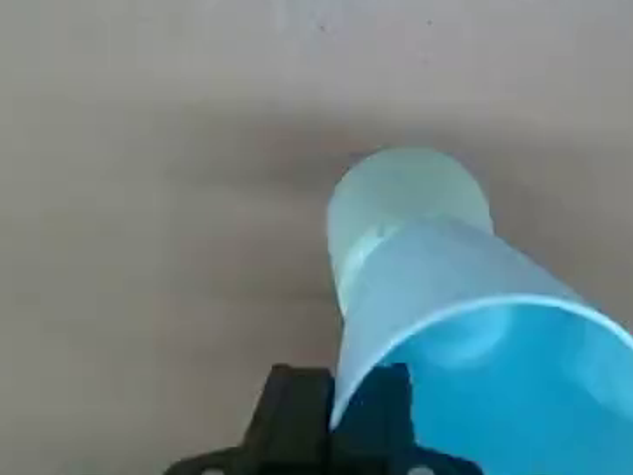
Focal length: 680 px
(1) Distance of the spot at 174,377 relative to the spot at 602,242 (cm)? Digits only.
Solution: 21.0
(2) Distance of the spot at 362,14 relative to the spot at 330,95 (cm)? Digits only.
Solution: 3.7
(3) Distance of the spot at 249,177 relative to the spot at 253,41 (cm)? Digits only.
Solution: 5.9
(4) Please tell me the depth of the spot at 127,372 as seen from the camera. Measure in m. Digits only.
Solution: 0.336
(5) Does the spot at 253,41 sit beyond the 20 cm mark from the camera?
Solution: Yes.
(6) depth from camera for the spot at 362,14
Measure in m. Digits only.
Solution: 0.280
